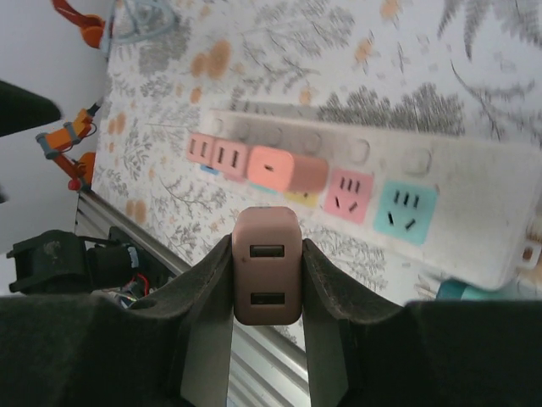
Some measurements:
Would sliding the plug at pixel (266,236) rightward in the image start closing the horizontal gap to the power strip?
yes

If a finger tracing straight across the picture must touch the plug before the power strip, does it start from the left or right?
left

Sorting items by how far they are from the camera, closest first, does the plug come after the power strip?
no

Would the plug lead if the power strip and the plug got reeled in toward the camera together?
yes

